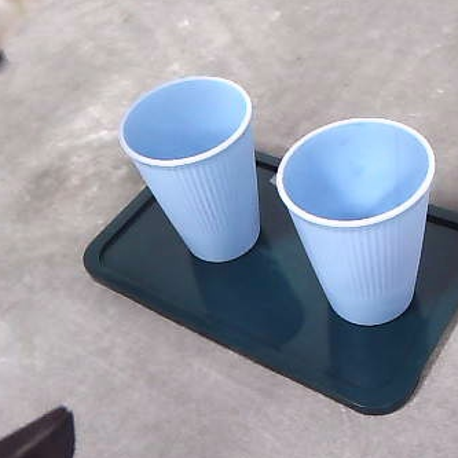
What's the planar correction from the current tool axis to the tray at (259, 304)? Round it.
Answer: 0.02 metres to the left; 0.10 metres down.
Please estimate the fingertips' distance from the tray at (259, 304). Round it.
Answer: Roughly 0.30 metres.
